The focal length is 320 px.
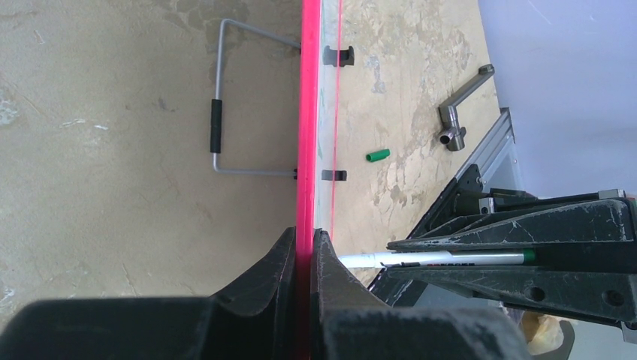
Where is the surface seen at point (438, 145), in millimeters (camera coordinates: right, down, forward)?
(210, -69, 589)

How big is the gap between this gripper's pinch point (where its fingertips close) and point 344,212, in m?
0.308

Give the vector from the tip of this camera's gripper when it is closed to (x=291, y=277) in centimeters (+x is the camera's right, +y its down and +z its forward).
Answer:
(-0.1, 0.4, -5.2)

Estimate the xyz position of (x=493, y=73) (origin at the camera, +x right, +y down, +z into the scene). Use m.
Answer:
(0.346, -0.223, 0.653)

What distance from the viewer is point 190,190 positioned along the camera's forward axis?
0.317 m

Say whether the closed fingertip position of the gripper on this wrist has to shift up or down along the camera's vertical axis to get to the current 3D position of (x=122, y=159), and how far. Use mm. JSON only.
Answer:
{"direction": "up", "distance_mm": 45}

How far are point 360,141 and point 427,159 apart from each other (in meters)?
0.173

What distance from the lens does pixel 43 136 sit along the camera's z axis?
244mm

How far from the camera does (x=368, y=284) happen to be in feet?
1.649

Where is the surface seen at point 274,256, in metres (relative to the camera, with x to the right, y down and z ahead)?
(-0.016, 0.024, 0.106)

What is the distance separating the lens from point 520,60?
670 mm

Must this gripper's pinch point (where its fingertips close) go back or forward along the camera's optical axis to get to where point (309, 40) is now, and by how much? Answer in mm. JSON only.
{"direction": "back", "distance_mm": 42}

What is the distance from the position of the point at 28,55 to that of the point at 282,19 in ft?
0.764

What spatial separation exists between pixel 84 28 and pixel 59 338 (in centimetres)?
30.9

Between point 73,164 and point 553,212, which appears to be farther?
point 73,164

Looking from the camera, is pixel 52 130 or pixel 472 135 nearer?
pixel 52 130

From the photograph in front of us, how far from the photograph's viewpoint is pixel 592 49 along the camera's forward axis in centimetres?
58.2

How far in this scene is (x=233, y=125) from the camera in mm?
338

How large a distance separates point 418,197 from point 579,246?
39.3 cm

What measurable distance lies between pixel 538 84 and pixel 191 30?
2.278 feet

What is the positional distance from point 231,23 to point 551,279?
0.342 metres

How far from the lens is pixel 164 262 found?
307 mm

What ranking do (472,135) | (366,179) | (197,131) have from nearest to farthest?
(197,131)
(366,179)
(472,135)

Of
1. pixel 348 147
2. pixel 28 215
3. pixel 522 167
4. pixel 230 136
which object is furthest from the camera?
pixel 522 167

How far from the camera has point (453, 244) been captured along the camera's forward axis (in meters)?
0.195

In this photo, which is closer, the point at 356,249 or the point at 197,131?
the point at 197,131

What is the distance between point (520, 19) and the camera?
62.4 centimetres
